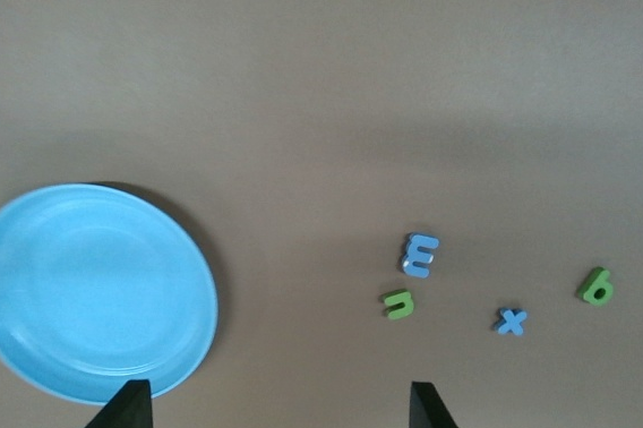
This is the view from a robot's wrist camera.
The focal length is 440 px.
(1) If the camera panned left, would the blue plate at (92, 291)'s distance from the centre of the view grow?
Solution: No.
(2) Where would you grab the blue plate at (92, 291), its right or left side, to pull it out toward the nearest side edge of the image?
Solution: Left.
